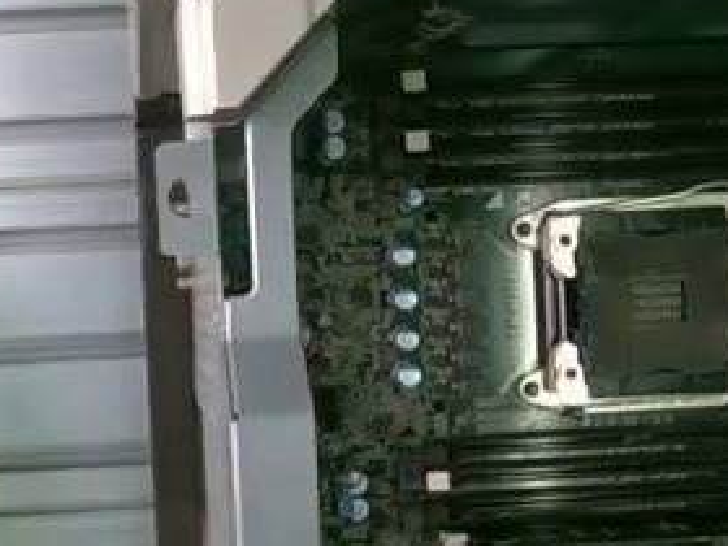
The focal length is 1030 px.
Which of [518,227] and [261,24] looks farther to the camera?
[518,227]

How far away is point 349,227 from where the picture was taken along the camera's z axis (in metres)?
0.36

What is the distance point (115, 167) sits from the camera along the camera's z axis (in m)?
0.37

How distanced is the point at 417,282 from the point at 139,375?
0.344 ft

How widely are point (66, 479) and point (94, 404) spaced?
30mm

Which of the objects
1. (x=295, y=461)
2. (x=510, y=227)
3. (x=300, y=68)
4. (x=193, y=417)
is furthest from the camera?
(x=510, y=227)

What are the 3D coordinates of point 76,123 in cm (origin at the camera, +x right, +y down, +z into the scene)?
(-10.4, -5.5, 36.5)

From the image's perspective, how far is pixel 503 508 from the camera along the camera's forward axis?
14.49 inches

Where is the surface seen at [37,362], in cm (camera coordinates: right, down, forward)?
(-11.8, 3.2, 35.9)

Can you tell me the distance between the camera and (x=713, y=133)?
1.278ft

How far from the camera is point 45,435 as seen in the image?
35.8 centimetres

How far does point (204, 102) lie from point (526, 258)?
7.31 inches

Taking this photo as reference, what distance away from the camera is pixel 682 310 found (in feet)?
1.26

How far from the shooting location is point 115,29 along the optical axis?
369 millimetres

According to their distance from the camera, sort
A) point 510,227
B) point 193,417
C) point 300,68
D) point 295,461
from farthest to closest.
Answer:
1. point 510,227
2. point 193,417
3. point 300,68
4. point 295,461

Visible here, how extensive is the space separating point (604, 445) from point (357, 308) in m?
0.10

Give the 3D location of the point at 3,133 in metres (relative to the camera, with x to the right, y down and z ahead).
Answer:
(-0.130, -0.051, 0.360)

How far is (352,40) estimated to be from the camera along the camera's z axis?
1.140 feet

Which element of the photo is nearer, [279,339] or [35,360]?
[279,339]

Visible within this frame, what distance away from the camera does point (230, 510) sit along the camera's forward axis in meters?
0.21

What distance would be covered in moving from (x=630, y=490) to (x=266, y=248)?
210 millimetres

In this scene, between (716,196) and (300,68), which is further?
(716,196)

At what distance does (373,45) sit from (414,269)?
0.253ft
